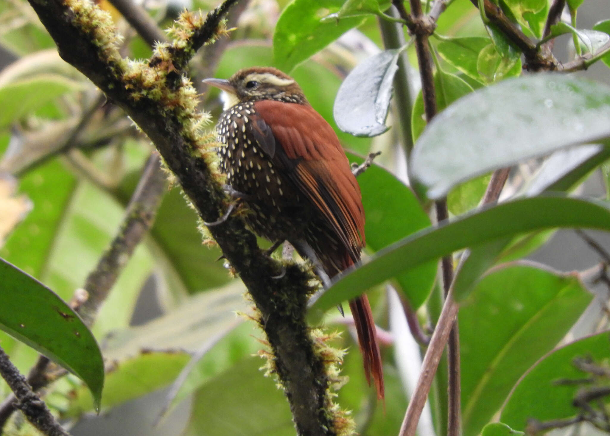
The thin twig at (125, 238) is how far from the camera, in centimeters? 42.9 cm
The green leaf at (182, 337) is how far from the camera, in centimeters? 45.0 cm
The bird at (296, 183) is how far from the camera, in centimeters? 36.1 cm
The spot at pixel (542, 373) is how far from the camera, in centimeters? 31.2 cm
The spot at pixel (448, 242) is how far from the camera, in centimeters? 23.7 cm
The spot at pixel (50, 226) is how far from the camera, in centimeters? 56.3 cm
